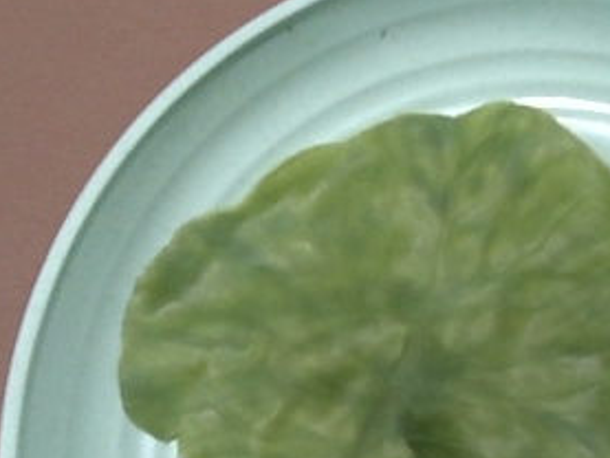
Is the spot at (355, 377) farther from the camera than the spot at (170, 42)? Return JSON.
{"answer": false}
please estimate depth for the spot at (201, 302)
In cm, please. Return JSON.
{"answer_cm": 17.0}
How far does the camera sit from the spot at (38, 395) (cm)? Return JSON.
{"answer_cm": 16.8}
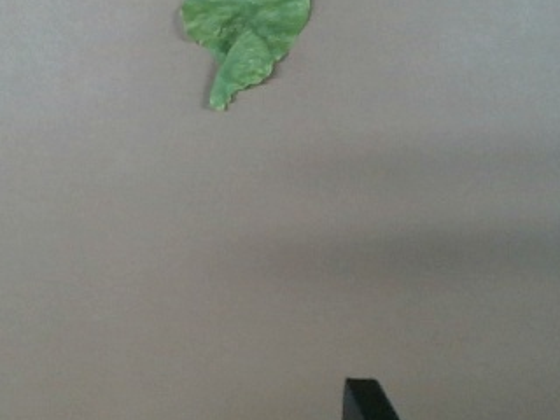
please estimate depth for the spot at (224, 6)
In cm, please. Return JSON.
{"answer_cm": 59.0}
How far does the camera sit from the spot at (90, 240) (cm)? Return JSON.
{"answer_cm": 61.5}
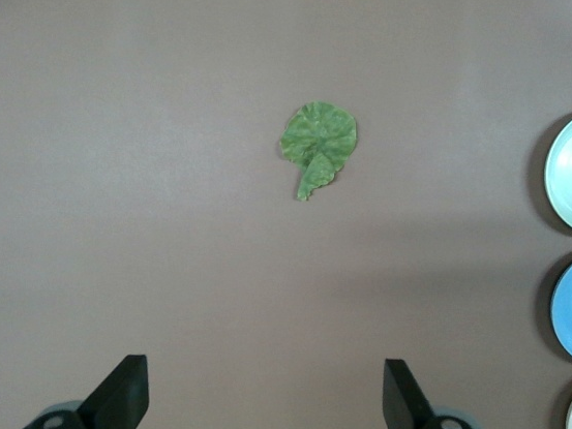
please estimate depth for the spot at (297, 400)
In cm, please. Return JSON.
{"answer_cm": 63.8}
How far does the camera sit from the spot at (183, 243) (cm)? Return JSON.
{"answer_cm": 62.4}
